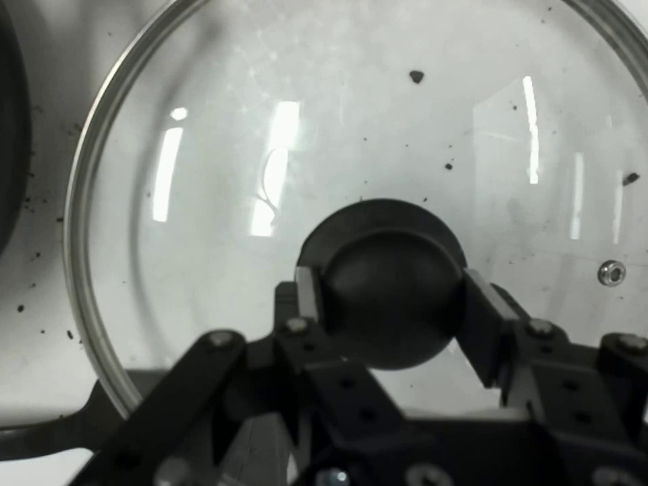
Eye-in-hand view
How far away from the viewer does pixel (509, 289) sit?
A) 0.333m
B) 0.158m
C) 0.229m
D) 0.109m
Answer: C
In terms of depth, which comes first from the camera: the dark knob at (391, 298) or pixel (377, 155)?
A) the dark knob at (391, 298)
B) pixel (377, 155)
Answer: A
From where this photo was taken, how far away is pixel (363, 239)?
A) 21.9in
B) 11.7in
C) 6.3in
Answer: C
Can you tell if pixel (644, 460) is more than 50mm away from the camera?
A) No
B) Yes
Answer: B
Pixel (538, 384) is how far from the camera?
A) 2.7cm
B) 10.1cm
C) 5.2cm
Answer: B
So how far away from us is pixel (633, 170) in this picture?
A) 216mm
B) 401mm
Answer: A
